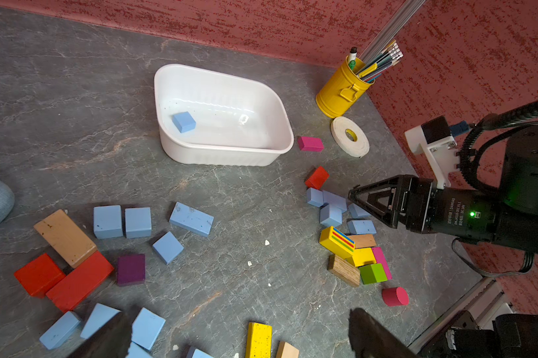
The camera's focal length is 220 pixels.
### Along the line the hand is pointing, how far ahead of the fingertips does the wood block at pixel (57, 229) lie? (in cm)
14.3 centimetres

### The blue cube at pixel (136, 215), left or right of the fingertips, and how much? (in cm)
Left 13.4 centimetres

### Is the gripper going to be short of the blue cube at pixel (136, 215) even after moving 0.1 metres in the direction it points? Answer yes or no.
Yes

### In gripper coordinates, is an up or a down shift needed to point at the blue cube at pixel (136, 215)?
Down

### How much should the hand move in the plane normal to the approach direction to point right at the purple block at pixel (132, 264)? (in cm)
Left 12.7 centimetres, then down 9.8 centimetres

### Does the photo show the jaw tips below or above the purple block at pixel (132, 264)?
Below

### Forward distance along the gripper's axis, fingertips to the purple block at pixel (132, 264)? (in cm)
13.6 centimetres

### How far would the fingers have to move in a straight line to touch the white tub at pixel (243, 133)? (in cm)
40.4 centimetres

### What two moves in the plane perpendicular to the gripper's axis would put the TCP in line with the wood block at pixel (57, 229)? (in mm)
Left 204 millimetres, then down 55 millimetres

